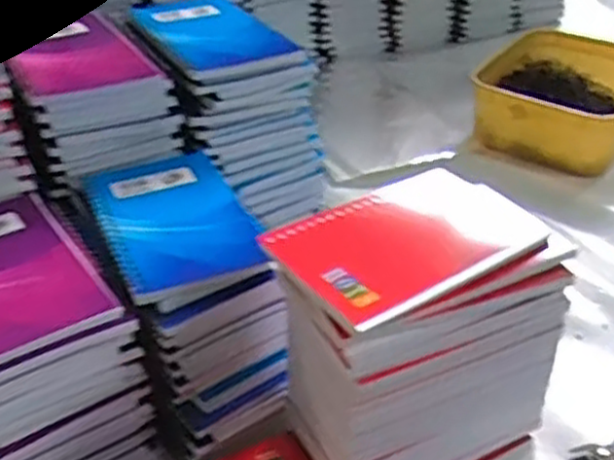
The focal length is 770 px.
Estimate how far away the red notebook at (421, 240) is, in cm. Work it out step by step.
Edge pixels: (258, 239), (548, 229)
Real size ≈ 15.0 cm
Apparent size = sqrt((548 - 258)^2 + (239 - 229)^2) = 290 px
Depth = focal length * real size / apparent size = 770 * 15.0 / 290 = 39.8 cm
